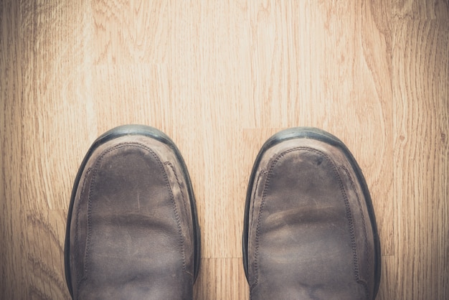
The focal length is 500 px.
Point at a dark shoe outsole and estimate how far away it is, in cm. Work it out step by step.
Location: (184, 169)
Edges: (71, 294), (164, 133)
Size in pixels = √((164 − 71)² + (294 − 133)²) = 186 px
Actual size ≈ 15.2 cm
Depth = focal length × actual size / size in pixels = 500 × 15.2 / 186 = 40.9 cm
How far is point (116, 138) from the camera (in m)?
0.408
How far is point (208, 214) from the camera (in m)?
0.426
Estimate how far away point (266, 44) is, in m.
0.421
